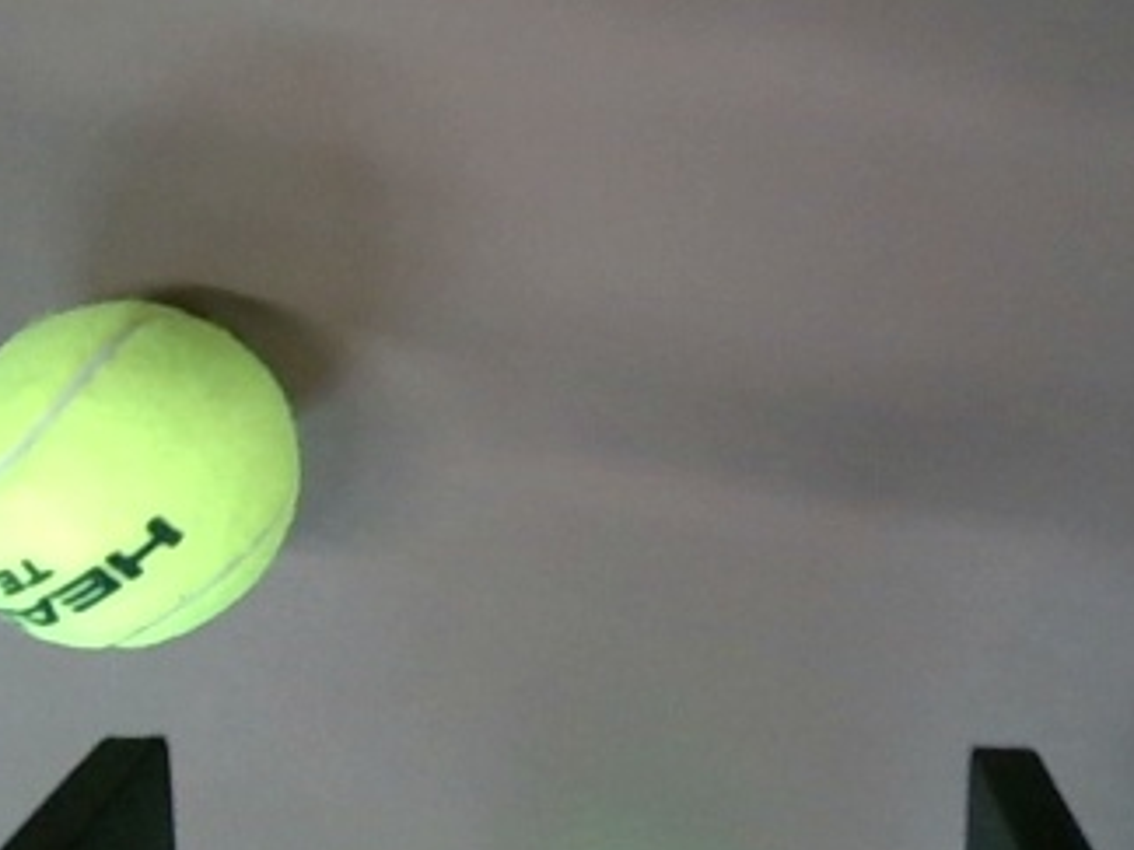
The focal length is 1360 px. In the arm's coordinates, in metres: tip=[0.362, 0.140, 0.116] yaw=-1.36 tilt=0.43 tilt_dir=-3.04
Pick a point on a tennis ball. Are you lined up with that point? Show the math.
Tennis ball: pixel (113, 459)
Where the gripper would land: (637, 269)
Gap right in the image ≈ -0.089 m
Gap up in the image ≈ -0.011 m
Image right, in the arm's axes = (cos(yaw), sin(yaw)) = (cos(-1.36), sin(-1.36)) = (0.209, -0.978)
Image up, in the arm's axes = (-sin(yaw), cos(yaw)) = (0.978, 0.209)
Move = gap right × image right + gap up × image up = -0.089 × (0.209, -0.978) + (-0.011) × (0.978, 0.209) = (-0.029, 0.085) m
Goal = tip + move = (0.362, 0.140) + (-0.029, 0.085) = (0.333, 0.225) m
Distance to move = √((-0.029)² + 0.085²) = 0.090 m
Lined up (within 0.02 m)? 0.090 ≥ 0.02, so no
